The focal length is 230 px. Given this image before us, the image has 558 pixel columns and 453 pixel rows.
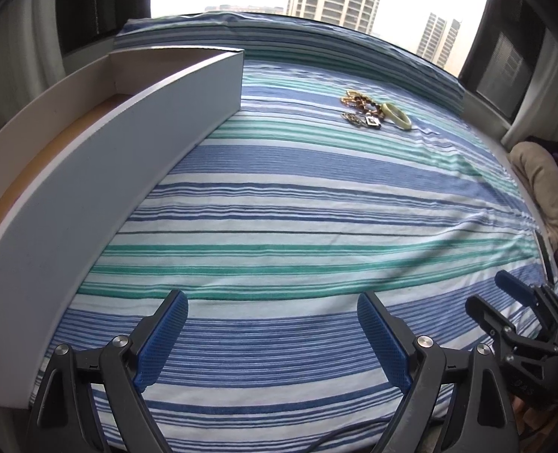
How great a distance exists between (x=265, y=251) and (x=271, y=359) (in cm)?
8.9

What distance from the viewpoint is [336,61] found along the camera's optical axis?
1.735ft

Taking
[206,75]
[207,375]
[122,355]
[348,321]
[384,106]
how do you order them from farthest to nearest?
1. [384,106]
2. [206,75]
3. [348,321]
4. [207,375]
5. [122,355]

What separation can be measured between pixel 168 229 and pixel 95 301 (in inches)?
3.76

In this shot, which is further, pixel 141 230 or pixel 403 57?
pixel 403 57

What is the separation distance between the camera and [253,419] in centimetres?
11.8

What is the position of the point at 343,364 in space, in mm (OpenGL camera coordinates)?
(51, -105, -150)

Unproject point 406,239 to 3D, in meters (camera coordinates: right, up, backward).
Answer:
(0.141, -0.014, -0.228)

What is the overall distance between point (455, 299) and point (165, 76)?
512 mm

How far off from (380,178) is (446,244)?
4.78 inches

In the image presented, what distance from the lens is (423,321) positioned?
176 mm

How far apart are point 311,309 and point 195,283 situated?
9.3cm

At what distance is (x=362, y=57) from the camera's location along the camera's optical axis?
0.516 m

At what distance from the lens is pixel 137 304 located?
150mm

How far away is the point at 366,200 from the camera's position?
0.251 meters

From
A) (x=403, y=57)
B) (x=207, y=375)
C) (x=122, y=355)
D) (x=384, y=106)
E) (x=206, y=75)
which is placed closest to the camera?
(x=122, y=355)

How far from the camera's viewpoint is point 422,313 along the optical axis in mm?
181

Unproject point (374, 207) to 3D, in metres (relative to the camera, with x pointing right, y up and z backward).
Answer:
(0.108, 0.021, -0.247)

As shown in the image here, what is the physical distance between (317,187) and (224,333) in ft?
0.571

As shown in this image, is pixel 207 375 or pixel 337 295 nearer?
pixel 207 375

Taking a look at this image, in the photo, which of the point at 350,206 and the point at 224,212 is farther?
the point at 350,206

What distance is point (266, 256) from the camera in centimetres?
19.4

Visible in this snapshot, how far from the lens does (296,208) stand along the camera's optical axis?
22.9 centimetres
